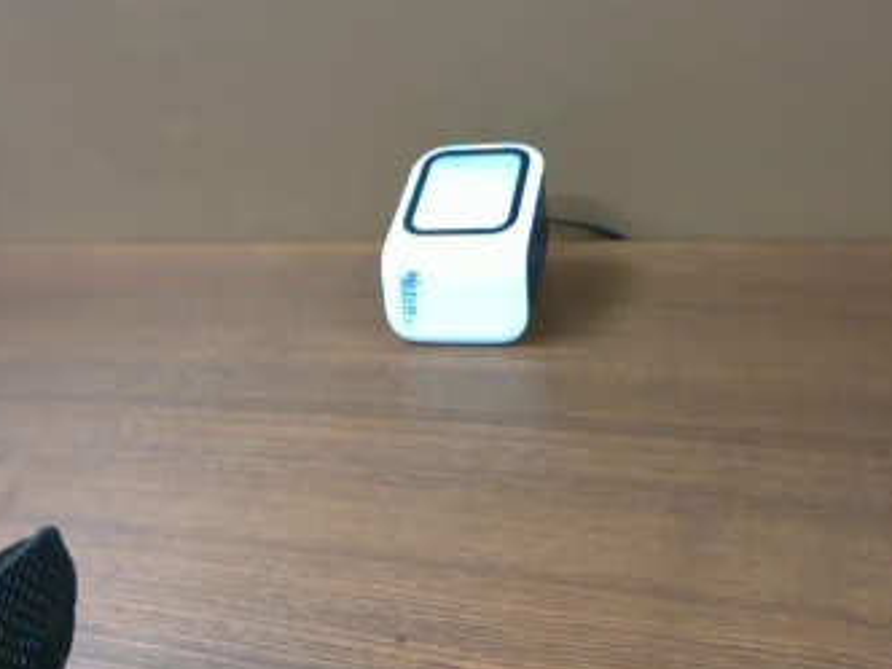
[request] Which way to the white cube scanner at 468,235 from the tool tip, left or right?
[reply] left
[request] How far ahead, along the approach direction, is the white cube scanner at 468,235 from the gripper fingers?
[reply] around 15.9 in
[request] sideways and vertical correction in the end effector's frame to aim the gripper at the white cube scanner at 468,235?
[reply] 0.7 in left, 5.0 in down
